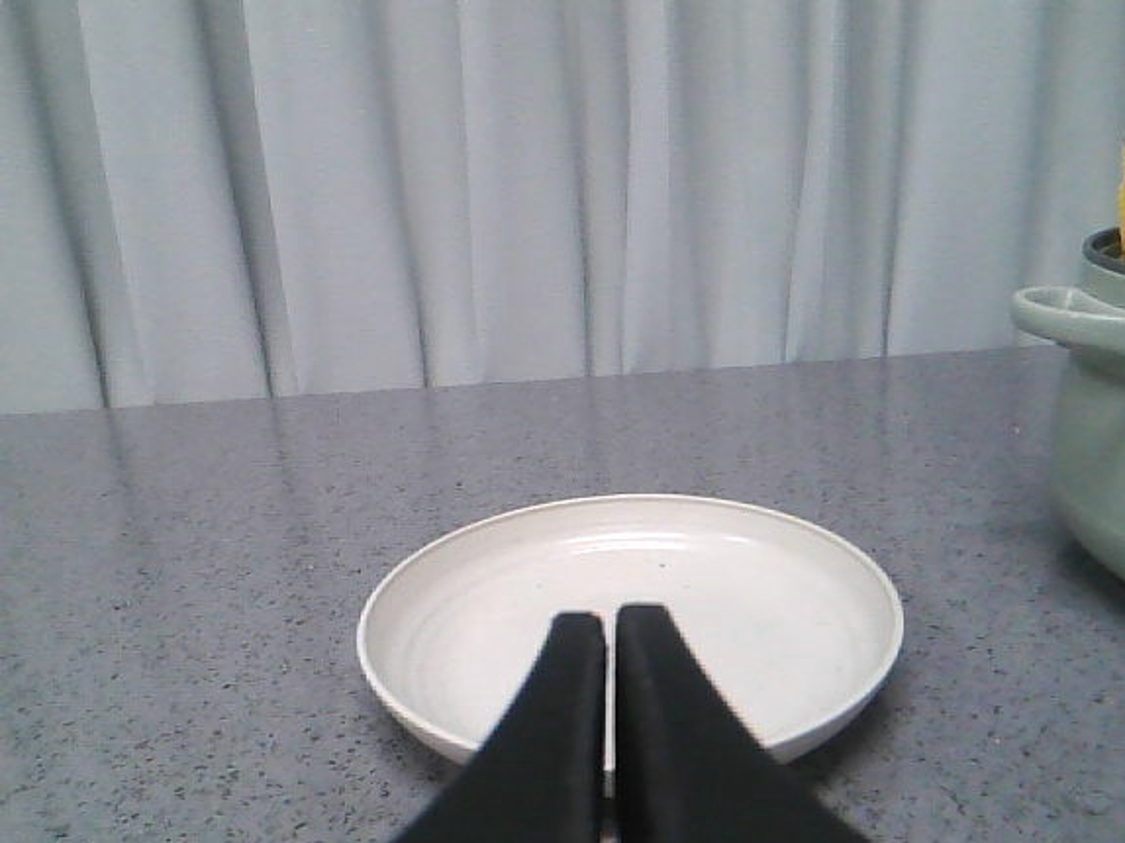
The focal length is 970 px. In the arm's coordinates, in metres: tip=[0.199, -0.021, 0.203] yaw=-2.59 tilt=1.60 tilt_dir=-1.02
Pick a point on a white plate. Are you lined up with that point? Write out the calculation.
White plate: pixel (786, 608)
Where the gripper would land if lowered vertically: below the image
Offset right in the image ≈ 0.068 m
Offset up in the image ≈ 0.235 m
Image right, in the arm's axes = (cos(yaw), sin(yaw)) = (cos(-2.59), sin(-2.59)) = (-0.852, -0.524)
Image up, in the arm's axes = (-sin(yaw), cos(yaw)) = (0.524, -0.852)
Move = offset right × image right + offset up × image up = 0.068 × (-0.852, -0.524) + 0.235 × (0.524, -0.852) = (0.065, -0.236) m
Goal = tip + move = (0.199, -0.021) + (0.065, -0.236) = (0.264, -0.257) m
Length of the move = √(0.065² + (-0.236)²) = 0.245 m
Lined up (within 0.02 m)? 0.245 ≥ 0.02, so no
